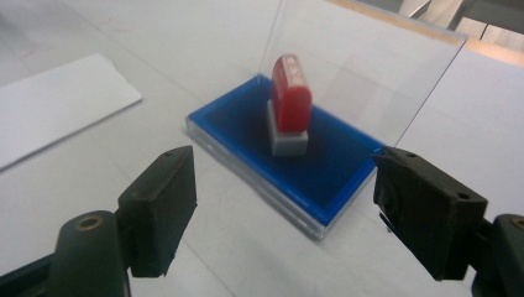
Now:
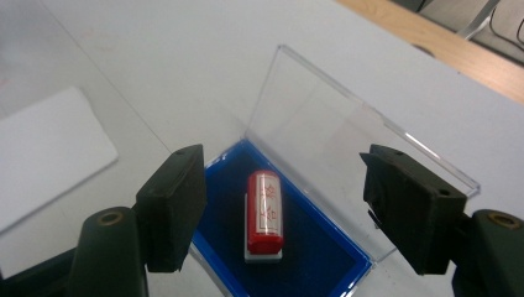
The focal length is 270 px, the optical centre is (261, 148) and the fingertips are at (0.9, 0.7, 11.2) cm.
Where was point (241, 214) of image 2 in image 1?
[263, 123]
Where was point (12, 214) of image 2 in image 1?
[44, 140]
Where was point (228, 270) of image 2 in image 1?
[257, 161]
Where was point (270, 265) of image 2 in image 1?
[296, 157]
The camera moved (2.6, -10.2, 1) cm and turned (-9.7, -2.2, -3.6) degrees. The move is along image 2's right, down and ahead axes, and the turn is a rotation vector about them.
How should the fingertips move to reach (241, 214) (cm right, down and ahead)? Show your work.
Match in image 1: (263, 123)
Lens distortion: small
With the camera's turn undone = (263, 123) rotated by (9.7, 2.2, 3.6) degrees = (277, 76)
Parallax in y = 76 - 214 = -138 px
Pixels from centre = 76 - 148 = -72 px
Depth = (focal length * move down - pixels from centre * move ahead) / parallax = (270 * (-10.2) - (-72) * 1) / (-138) = (-2754 - (-72)) / (-138) = -2682 / (-138) = 19.4 cm
Right of the camera = (x - centre x) * depth / focal length = (241 - 261) * 19.4 / 270 = -1.4 cm
Down from the camera = (y - centre y) * depth / focal length = (214 - 148) * 19.4 / 270 = 4.7 cm
Offset = (right, down, depth) - fingertips = (-1.4, 4.7, 19.4) - (0.9, 0.7, 11.2) = (-2.3, 4.0, 8.2) cm
Would closing now pinch that exact spot? no
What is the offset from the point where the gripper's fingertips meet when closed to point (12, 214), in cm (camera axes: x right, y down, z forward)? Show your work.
Match in image 1: (44, 140)
Lens distortion: small
With the camera's turn undone = (44, 140) rotated by (9.7, 2.2, 3.6) degrees = (58, 81)
Parallax in y = 81 - 214 = -133 px
Pixels from centre = 81 - 148 = -67 px
Depth = (focal length * move down - pixels from centre * move ahead) / parallax = (270 * (-10.2) - (-67) * 1) / (-133) = (-2754 - (-67)) / (-133) = -2687 / (-133) = 20.2 cm
Right of the camera: about -18.8 cm
Down from the camera: about 5.0 cm
Offset = (right, down, depth) - fingertips = (-18.8, 5.0, 20.2) - (0.9, 0.7, 11.2) = (-19.7, 4.3, 9.0) cm
Would closing now pinch that exact spot? no
